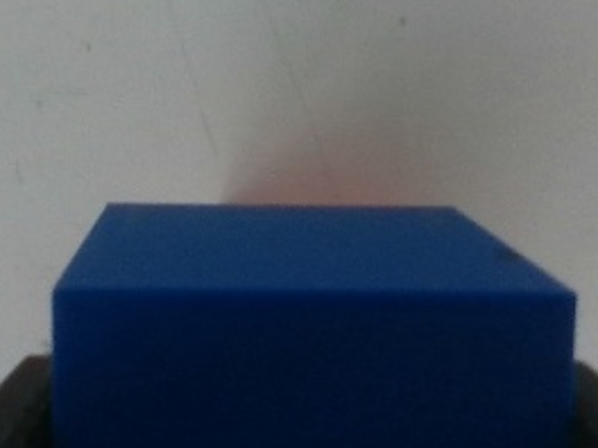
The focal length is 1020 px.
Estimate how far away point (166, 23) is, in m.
0.271
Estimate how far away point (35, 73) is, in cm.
27.0
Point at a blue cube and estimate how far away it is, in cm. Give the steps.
Pixel: (315, 354)
Endpoints: (53, 393), (571, 393)
Size in pixels = 571 - 53 = 518 px
True size ≈ 5.5 cm
Distance = focal length · true size / size in pixels = 1020 · 5.5 / 518 = 10.8 cm
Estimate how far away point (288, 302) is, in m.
0.118
